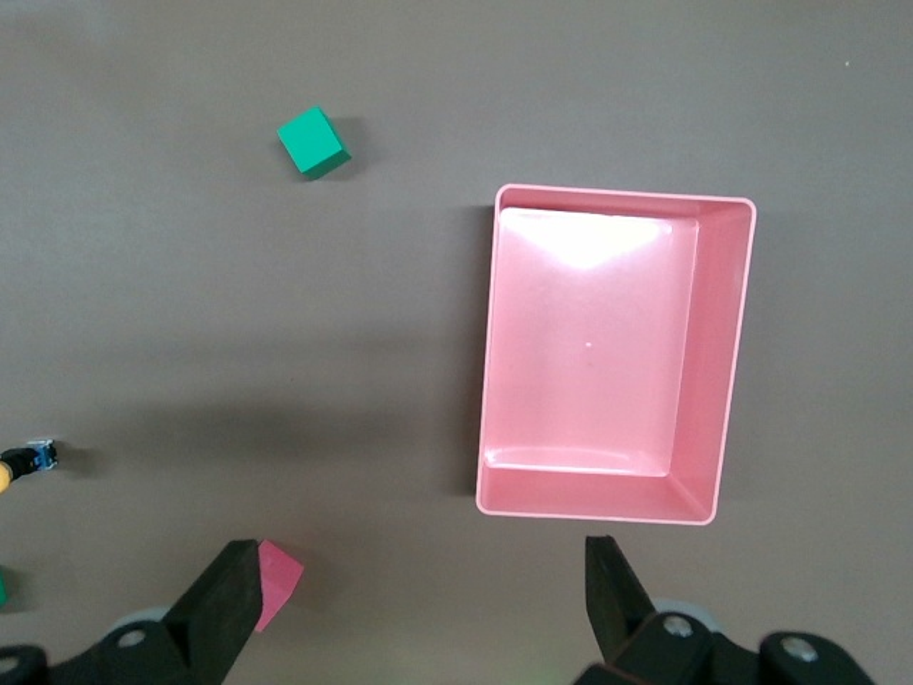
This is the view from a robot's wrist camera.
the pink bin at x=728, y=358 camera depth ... 54.1 cm.
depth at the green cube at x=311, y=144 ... 54.4 cm.
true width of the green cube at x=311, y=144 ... 5.4 cm.
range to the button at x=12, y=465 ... 58.5 cm.
